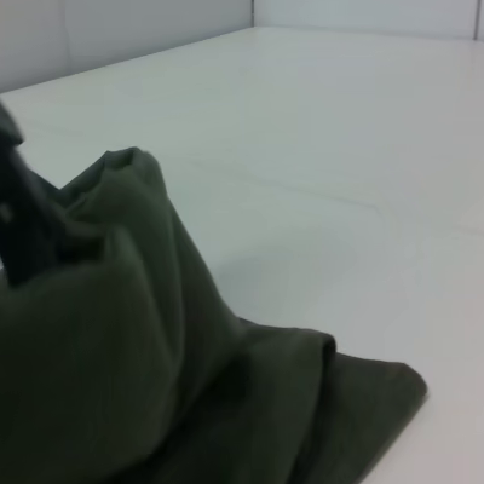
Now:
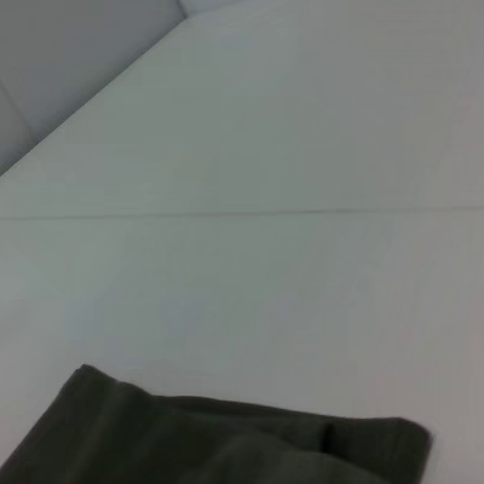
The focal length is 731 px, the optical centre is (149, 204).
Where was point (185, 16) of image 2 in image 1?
[253, 24]
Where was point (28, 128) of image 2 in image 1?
[70, 55]
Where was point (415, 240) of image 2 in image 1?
[447, 244]
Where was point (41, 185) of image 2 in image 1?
[68, 103]
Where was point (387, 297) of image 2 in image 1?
[408, 278]
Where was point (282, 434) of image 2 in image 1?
[276, 344]
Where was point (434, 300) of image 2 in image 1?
[456, 294]
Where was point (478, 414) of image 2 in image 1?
[482, 390]
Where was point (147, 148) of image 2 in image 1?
[185, 106]
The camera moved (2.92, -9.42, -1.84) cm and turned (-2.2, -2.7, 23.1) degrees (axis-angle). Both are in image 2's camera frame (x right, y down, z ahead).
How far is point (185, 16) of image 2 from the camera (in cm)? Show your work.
Match in image 1: (253, 24)
Lens distortion: small
Without the rotation = (253, 24) rotated by (2.2, 2.7, -23.1) degrees = (203, -40)
Parallax in y = -40 − 16 = -56 px
Pixels from centre = -40 − 204 = -244 px
Depth = (focal length × move down − pixels from centre × move ahead) / parallax = (731 × (-9.42) − (-244) × (-1.84)) / (-56) = (-6886.02 − 448.96) / (-56) = -7334.98 / (-56) = 131.0 cm
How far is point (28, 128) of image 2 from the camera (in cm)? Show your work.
Match in image 1: (70, 55)
Lens distortion: small
Without the rotation = (70, 55) rotated by (2.2, 2.7, -23.1) degrees = (46, 64)
Parallax in y = 64 − 128 = -64 px
Pixels from centre = 64 − 204 = -140 px
Depth = (focal length × move down − pixels from centre × move ahead) / parallax = (731 × (-9.42) − (-140) × (-1.84)) / (-64) = (-6886.02 − 257.6) / (-64) = -7143.62 / (-64) = 111.6 cm
